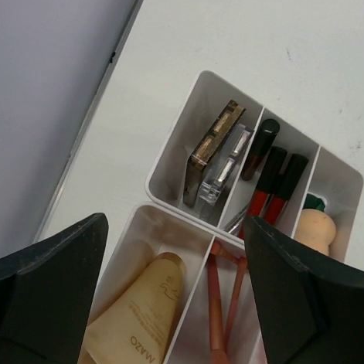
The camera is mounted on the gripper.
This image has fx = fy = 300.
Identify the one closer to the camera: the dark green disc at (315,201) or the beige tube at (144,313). The beige tube.
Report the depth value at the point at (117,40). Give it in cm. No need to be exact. 39 cm.
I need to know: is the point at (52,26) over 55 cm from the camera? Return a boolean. False
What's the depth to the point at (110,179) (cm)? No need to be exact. 32 cm.
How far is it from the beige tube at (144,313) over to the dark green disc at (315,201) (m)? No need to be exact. 0.18 m.
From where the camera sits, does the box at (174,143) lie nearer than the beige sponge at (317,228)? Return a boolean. True
